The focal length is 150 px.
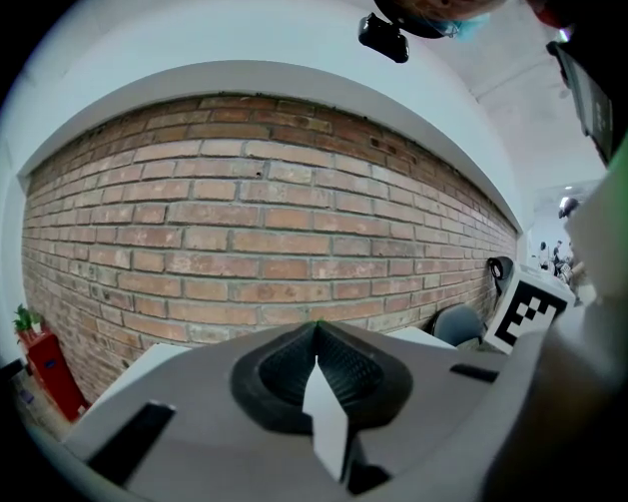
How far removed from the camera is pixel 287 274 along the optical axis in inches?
13.49

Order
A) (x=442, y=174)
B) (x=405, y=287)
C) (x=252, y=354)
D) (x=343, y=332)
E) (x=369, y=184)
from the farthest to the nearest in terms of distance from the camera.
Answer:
1. (x=442, y=174)
2. (x=405, y=287)
3. (x=369, y=184)
4. (x=343, y=332)
5. (x=252, y=354)

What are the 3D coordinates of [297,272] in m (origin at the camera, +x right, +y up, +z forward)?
(-0.040, -0.052, 0.349)

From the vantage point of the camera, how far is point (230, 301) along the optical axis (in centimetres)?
30.8

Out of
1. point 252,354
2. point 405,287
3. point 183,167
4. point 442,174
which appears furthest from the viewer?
point 442,174

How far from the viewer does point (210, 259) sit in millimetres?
298

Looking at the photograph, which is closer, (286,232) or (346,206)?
(286,232)

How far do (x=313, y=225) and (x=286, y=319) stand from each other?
23.8 centimetres

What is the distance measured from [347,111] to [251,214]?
0.440 m

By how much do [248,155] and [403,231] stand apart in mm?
493

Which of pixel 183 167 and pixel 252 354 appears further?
pixel 183 167

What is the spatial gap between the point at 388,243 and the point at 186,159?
597mm

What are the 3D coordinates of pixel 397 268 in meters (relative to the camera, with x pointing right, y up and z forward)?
(0.258, -0.056, 0.428)

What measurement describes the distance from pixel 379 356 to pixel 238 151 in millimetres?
444

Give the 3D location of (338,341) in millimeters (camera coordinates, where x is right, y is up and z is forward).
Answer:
(15, -55, 82)

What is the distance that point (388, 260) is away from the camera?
41.8 centimetres

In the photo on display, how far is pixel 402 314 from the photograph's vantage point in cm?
43.9

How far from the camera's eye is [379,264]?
1.343ft

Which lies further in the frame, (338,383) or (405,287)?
(405,287)

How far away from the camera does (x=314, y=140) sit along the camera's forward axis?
0.357 m

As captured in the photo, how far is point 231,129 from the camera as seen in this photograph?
29.9 cm

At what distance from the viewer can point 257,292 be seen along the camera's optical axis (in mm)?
325

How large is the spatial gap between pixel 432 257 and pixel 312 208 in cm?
48.2
